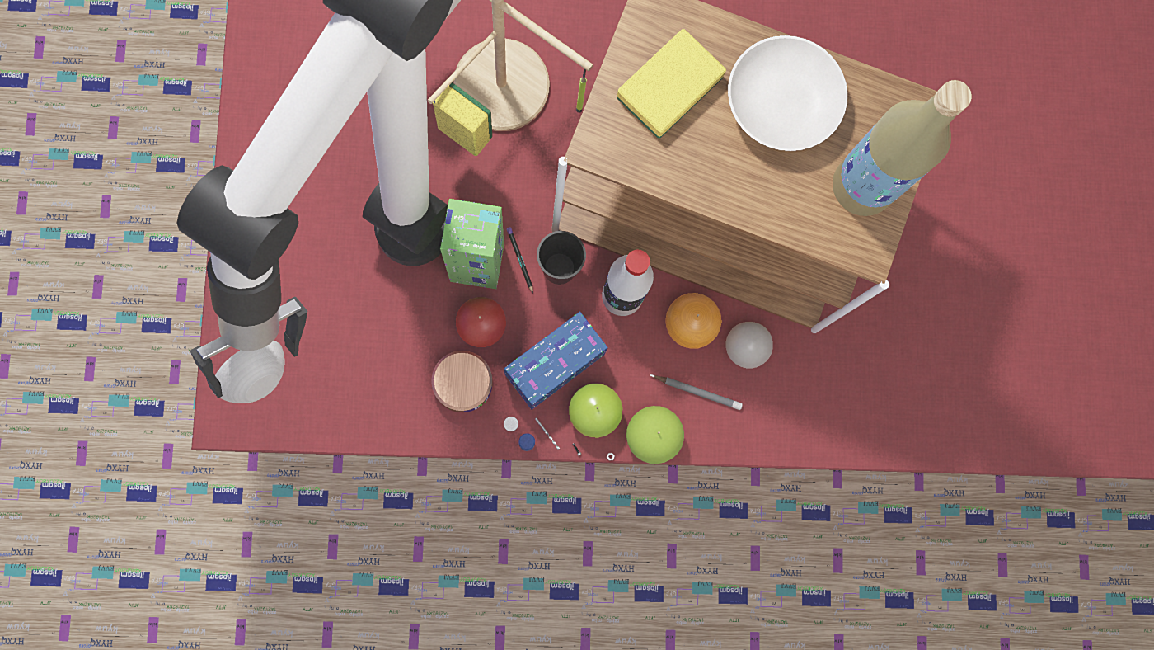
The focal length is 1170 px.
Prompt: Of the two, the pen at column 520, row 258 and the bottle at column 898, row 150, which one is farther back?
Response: the pen

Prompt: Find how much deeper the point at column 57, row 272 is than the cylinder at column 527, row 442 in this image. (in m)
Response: ~0.80m

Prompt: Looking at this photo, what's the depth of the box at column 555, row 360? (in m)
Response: ~1.61m

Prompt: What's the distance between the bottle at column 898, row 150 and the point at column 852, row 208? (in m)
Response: ~0.19m

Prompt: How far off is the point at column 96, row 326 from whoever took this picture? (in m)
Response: ~2.41m

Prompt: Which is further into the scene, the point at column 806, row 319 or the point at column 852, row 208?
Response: the point at column 806, row 319

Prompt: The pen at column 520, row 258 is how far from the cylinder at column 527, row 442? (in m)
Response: ~0.27m

